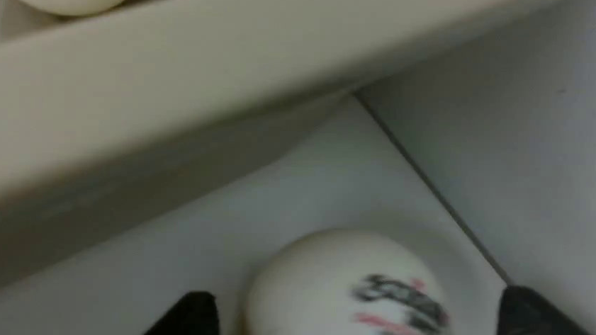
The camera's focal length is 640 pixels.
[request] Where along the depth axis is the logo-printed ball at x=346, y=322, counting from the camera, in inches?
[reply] 4 inches
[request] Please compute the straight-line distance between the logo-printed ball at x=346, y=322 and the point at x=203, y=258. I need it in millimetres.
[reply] 52 millimetres
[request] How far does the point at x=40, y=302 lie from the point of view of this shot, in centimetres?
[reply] 13 centimetres
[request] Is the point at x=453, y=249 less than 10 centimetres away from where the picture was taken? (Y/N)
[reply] N
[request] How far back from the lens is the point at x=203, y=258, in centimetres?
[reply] 15 centimetres
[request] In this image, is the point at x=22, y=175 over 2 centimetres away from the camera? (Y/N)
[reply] Y
